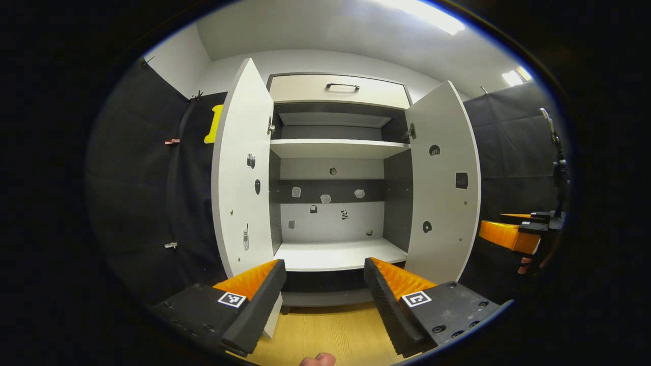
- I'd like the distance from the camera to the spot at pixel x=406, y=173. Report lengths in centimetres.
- The depth is 56.0 centimetres.
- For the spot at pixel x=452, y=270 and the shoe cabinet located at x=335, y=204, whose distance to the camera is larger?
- The shoe cabinet located at x=335, y=204 is deeper.
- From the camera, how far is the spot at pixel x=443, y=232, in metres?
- I'd estimate 0.321 metres.
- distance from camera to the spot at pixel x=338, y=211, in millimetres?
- The spot at pixel x=338, y=211 sits about 788 millimetres away.
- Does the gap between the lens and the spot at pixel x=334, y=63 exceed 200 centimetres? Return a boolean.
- False
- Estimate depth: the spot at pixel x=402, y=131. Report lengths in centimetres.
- I'd estimate 54.4 centimetres.
